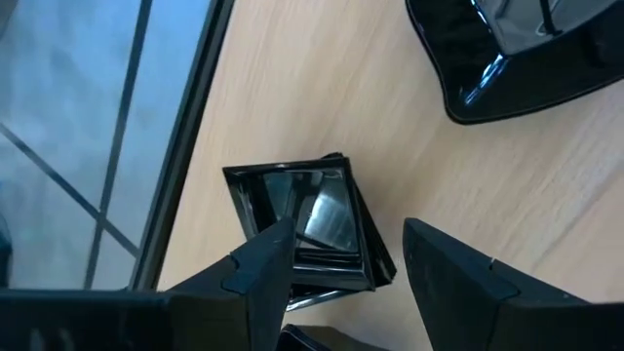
Say how far the tool tip is from the rounded wavy-edged glossy black dish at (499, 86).
7.6 centimeters from the fingertips.
